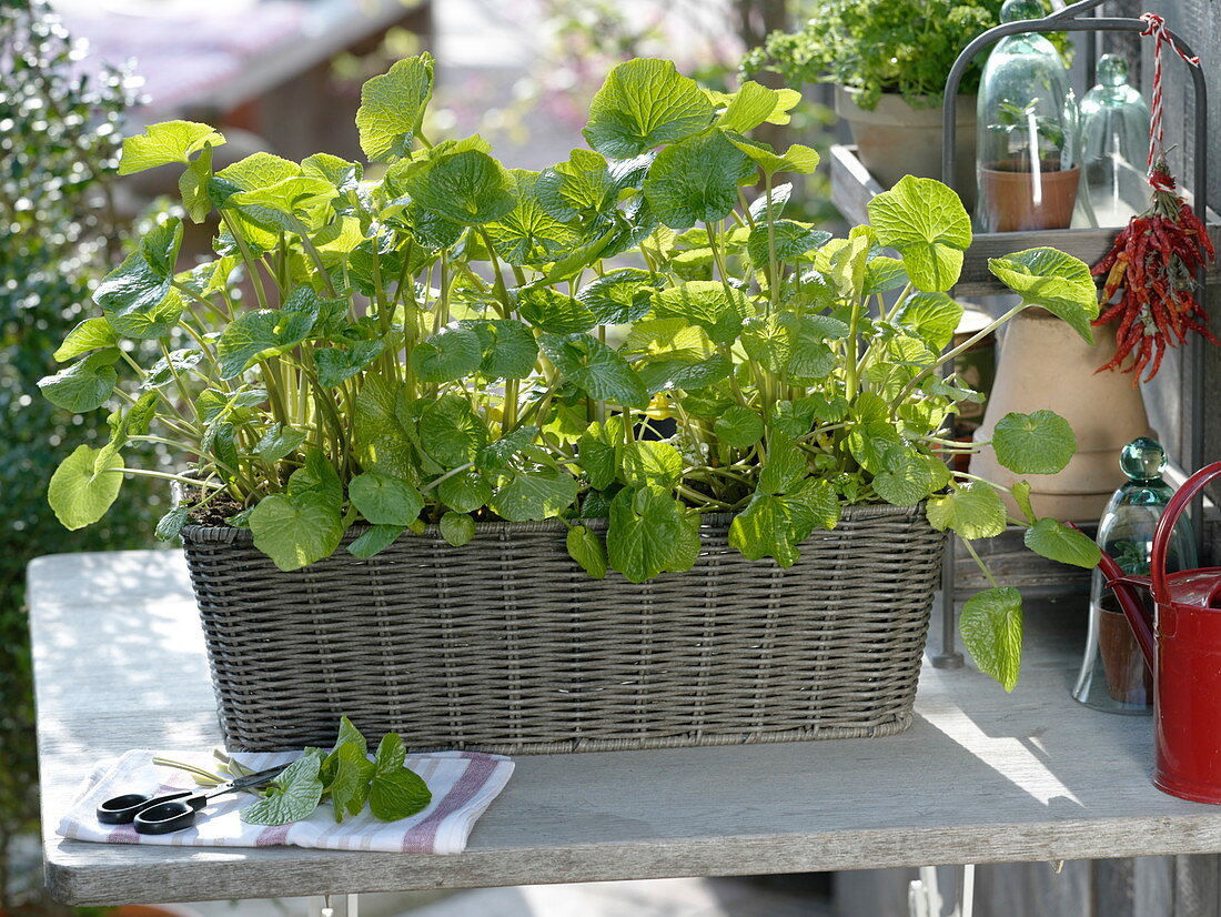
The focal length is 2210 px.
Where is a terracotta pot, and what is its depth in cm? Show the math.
Pixel: (1071, 397)
Opposite edges: (1041, 309), (1086, 519)
Size in pixels = sqrt((1086 - 1041)^2 + (519 - 309)^2) = 215 px
True size: about 18.8 cm
Depth = focal length * true size / size in pixels = 2210 * 18.8 / 215 = 193.2 cm
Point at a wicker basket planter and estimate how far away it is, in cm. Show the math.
Pixel: (568, 641)
Opposite edges: (208, 647), (922, 635)
Size in pixels = sqrt((922 - 208)^2 + (647 - 635)^2) = 714 px
True size: about 55.8 cm
Depth = focal length * true size / size in pixels = 2210 * 55.8 / 714 = 172.7 cm
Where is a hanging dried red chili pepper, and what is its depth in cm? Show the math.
Pixel: (1156, 259)
Opposite edges: (1148, 380), (1162, 21)
Size in pixels = sqrt((1162 - 1148)^2 + (380 - 21)^2) = 359 px
True size: about 29.5 cm
Depth = focal length * true size / size in pixels = 2210 * 29.5 / 359 = 181.6 cm
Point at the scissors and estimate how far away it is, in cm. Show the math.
Pixel: (171, 806)
Opposite edges: (100, 820), (283, 767)
Size in pixels = sqrt((283 - 100)^2 + (820 - 767)^2) = 191 px
True size: about 14.2 cm
Depth = focal length * true size / size in pixels = 2210 * 14.2 / 191 = 164.3 cm
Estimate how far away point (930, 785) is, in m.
1.700
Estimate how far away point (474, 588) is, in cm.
170.5
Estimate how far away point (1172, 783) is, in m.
1.662
